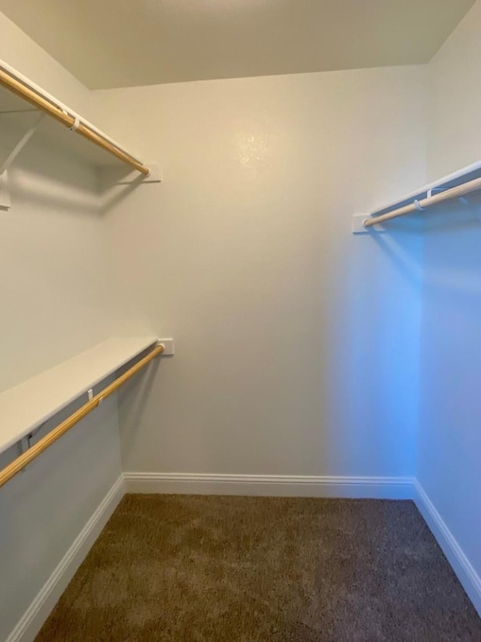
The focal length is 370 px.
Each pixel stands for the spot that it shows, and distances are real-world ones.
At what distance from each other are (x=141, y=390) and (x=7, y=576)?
93 cm

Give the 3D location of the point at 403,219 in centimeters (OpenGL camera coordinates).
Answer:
(80, 50, -177)

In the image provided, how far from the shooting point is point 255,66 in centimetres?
162

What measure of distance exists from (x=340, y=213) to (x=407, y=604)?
5.40ft

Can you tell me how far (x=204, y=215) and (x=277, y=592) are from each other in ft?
5.49

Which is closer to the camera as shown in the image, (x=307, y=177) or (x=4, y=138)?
(x=4, y=138)

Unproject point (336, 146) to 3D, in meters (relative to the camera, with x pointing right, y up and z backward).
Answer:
(0.47, 0.85, -1.75)

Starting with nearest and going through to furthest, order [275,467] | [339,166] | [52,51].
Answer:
1. [52,51]
2. [339,166]
3. [275,467]

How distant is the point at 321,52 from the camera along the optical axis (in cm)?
152

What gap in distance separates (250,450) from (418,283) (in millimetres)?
1247

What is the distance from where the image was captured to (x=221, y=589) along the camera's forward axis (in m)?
1.56

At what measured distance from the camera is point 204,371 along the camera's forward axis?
2010 mm

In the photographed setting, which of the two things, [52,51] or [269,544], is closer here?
[52,51]

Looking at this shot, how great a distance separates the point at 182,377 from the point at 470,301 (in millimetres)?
1396

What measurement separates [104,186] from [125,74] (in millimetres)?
526

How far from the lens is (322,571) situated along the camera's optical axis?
1.62 meters

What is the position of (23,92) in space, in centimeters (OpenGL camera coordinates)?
(-55, 58, -91)

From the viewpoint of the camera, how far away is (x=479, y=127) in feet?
4.22

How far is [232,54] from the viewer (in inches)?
59.6

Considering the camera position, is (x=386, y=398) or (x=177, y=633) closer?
(x=177, y=633)

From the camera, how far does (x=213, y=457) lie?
2101mm

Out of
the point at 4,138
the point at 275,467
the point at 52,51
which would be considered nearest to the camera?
the point at 4,138

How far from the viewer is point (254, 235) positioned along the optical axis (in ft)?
6.06
